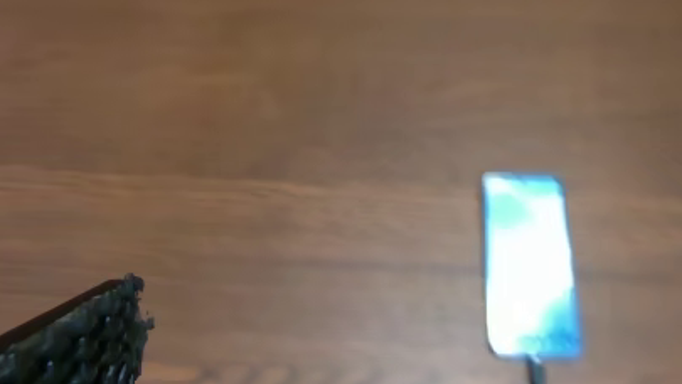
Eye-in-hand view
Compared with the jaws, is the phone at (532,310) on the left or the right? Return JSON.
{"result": "right"}
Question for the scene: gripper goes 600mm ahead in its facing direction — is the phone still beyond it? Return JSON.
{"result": false}
